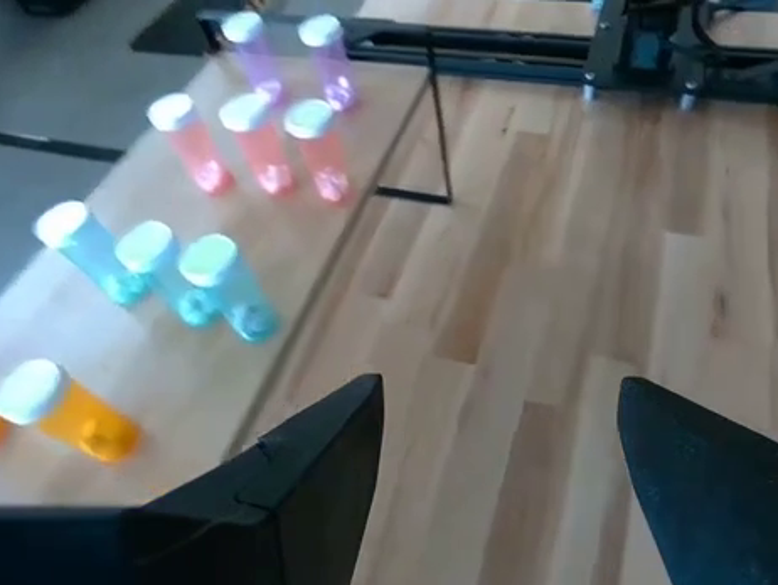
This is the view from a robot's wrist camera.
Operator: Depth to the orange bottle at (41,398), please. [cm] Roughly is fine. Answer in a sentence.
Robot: The camera sees the orange bottle at (41,398) at a depth of 22 cm.
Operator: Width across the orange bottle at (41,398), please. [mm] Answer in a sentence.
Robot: To grasp the orange bottle at (41,398), the gripper must open about 25 mm.
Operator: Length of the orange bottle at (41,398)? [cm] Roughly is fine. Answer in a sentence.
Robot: The maximum extent of the orange bottle at (41,398) is roughly 7 cm.
